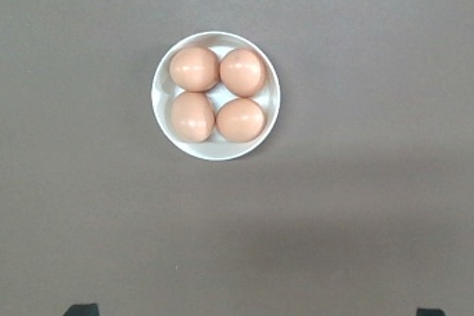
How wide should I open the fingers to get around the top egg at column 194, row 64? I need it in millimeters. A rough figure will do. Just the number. 44
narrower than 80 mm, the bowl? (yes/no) no
